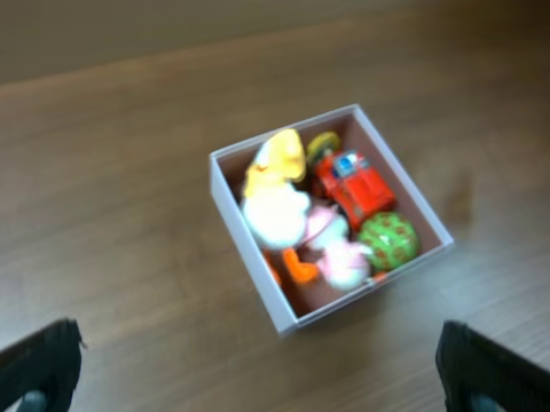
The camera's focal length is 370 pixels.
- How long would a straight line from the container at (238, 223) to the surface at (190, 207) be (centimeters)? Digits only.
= 10.0
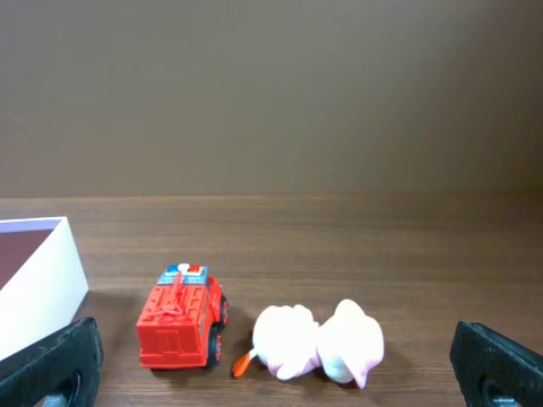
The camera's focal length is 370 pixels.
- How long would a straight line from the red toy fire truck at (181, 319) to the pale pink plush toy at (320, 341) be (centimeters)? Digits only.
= 11.0
